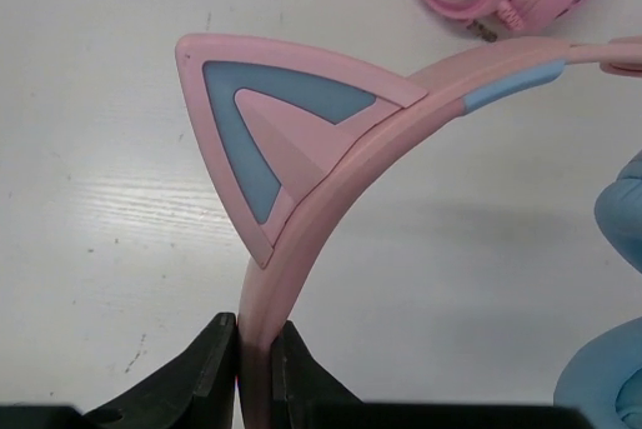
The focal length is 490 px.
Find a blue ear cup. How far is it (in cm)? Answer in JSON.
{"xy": [616, 379], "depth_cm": 18.8}
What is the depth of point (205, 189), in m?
0.442
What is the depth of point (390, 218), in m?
0.436
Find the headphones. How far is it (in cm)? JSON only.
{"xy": [300, 125], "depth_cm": 10.8}
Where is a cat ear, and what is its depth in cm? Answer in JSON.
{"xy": [277, 110], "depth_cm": 10.8}
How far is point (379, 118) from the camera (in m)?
0.108
